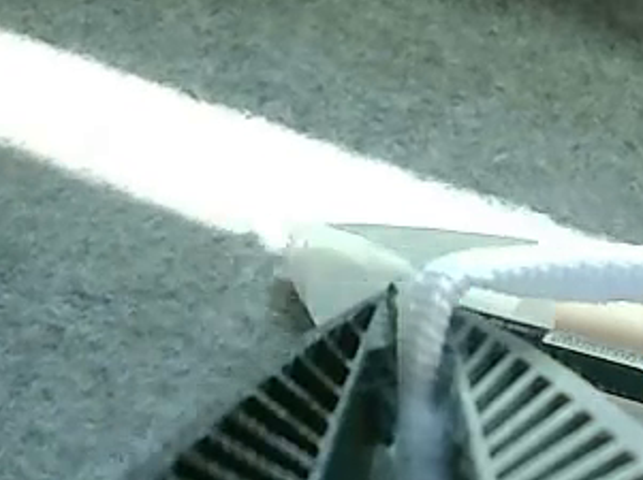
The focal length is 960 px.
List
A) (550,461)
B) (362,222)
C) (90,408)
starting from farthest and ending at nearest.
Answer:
(362,222) → (90,408) → (550,461)

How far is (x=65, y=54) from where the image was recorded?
367 millimetres

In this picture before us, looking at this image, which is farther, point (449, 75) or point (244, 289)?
point (449, 75)

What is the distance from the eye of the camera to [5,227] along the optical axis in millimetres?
324

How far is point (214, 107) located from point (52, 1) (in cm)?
7.6

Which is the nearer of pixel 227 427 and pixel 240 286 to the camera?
pixel 227 427

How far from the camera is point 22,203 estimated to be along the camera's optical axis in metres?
0.330

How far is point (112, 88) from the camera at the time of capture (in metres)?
0.363

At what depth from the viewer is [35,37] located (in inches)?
14.51

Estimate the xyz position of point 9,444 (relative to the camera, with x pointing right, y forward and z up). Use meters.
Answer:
(-0.086, 0.288, -0.057)

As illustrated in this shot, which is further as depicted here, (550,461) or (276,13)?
(276,13)

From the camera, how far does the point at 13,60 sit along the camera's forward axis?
36.1 centimetres

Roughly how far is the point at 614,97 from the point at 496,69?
56 mm

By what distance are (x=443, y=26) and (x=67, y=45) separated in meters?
0.158

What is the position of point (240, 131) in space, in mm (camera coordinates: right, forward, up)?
(-30, 365, 41)

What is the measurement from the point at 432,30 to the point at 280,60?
74 mm

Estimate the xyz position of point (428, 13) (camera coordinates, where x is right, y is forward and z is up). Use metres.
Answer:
(0.047, 0.423, 0.101)

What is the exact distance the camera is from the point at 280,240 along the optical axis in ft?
1.123

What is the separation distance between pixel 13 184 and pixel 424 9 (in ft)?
0.630

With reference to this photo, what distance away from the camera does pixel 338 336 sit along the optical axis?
0.123 meters

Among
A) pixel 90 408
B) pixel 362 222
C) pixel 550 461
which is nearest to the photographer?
pixel 550 461

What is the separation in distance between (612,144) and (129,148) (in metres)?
0.200

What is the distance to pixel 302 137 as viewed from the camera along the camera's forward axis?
0.369m
